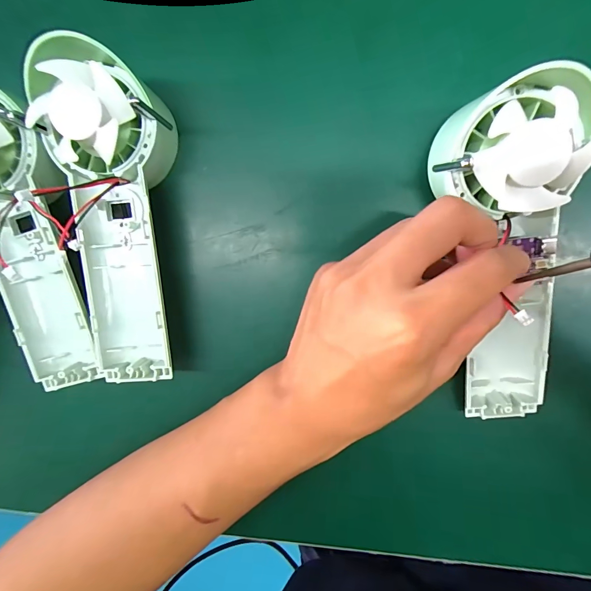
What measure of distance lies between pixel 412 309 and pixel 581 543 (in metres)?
0.234

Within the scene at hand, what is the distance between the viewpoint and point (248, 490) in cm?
18.1

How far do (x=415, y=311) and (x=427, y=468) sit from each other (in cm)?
15.2

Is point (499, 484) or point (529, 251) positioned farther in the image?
point (499, 484)

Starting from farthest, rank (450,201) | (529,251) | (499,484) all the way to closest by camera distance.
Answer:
(499,484) > (529,251) > (450,201)

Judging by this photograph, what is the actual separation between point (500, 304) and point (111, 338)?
0.678 feet

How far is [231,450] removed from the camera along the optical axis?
183mm

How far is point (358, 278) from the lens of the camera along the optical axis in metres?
0.143

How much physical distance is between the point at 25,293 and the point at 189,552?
175 mm

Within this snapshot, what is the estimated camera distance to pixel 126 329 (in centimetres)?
20.7

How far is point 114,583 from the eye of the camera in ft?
0.596

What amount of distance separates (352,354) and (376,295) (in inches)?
1.08

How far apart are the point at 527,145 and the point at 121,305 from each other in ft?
0.720

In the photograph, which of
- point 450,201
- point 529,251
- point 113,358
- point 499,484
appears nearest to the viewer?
point 450,201

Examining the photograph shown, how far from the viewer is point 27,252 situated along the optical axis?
0.206 metres

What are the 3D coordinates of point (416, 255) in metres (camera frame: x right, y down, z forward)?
(0.048, -0.016, 0.140)

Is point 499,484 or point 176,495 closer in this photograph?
point 176,495

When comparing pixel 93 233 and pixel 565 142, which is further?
pixel 93 233

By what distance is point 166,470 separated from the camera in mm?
192

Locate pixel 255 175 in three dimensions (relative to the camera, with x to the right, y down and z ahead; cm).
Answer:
(-2.5, -7.5, 21.9)

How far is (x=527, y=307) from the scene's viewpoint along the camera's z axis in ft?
0.635

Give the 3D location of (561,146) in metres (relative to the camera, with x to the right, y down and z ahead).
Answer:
(0.112, -0.063, 0.148)

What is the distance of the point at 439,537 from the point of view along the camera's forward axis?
23.6 cm
